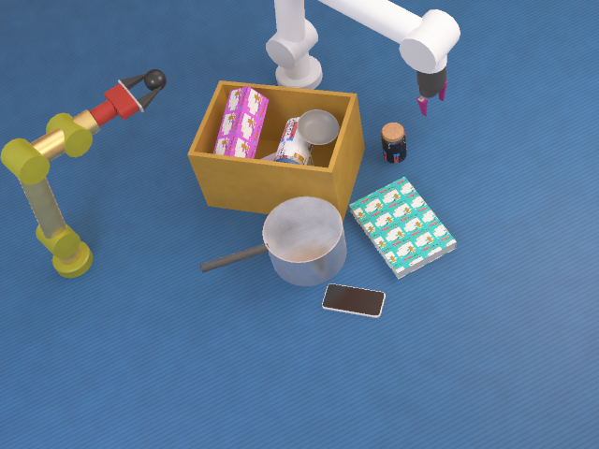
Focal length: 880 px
Q1. The pot seen at (299, 240): more than 530 centimetres from the lens or not? Yes or no?
A1. no

Q2. Give me the range from the camera to the phone seen at (354, 300).
A2. approx. 215 centimetres

Q3. For this image, determine the depth of the box seen at (241, 123).
A3. approx. 224 centimetres

Q4. the depth at the book seen at (402, 227)?
A4. approx. 223 centimetres

